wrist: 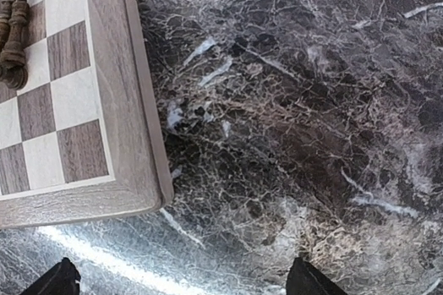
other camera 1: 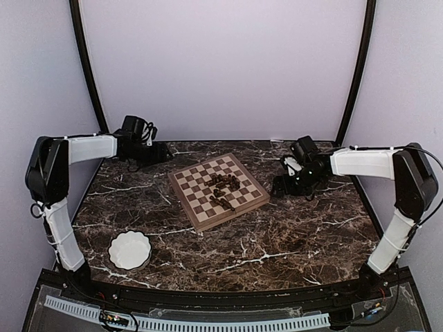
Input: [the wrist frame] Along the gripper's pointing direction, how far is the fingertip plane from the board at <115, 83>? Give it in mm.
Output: 84
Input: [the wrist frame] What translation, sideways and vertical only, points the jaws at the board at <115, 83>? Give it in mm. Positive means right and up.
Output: (-35, 47)
